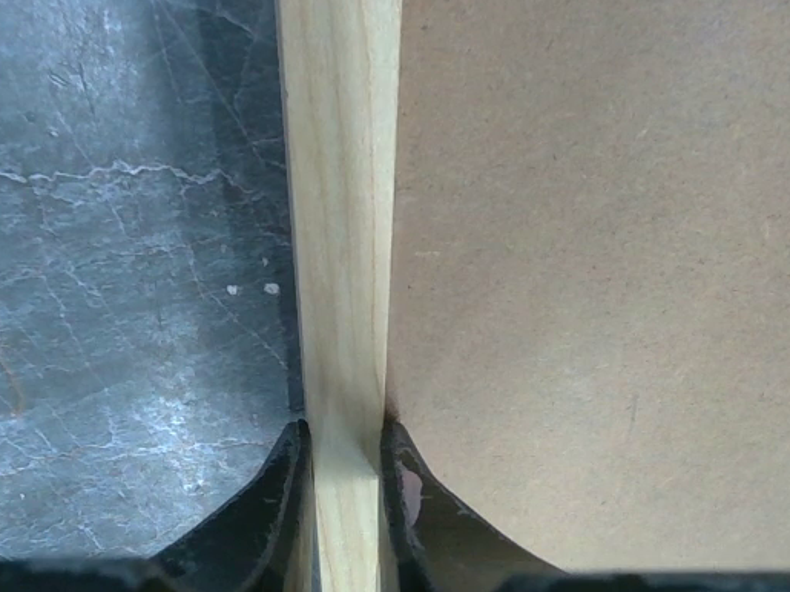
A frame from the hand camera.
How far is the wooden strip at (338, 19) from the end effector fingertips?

Around 3 inches.

